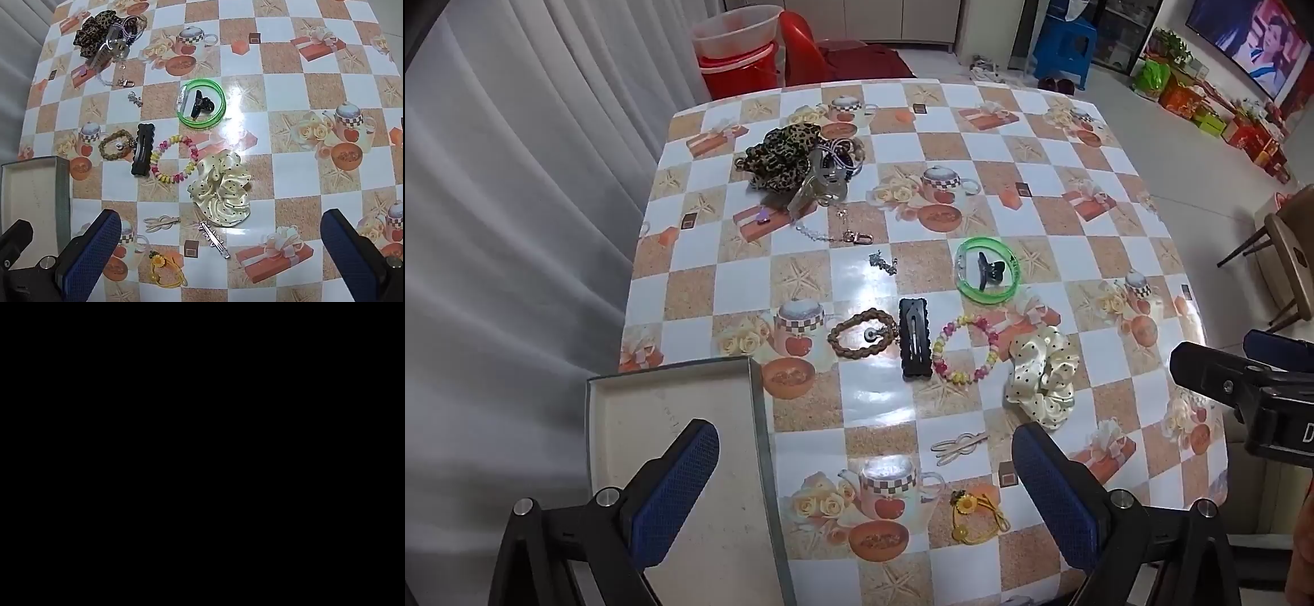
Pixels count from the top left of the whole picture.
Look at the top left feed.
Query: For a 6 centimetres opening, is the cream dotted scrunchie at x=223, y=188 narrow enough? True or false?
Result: False
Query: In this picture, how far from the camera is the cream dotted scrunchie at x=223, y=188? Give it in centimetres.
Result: 28.6 centimetres
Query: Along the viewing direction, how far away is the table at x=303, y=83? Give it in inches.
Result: 13.7 inches
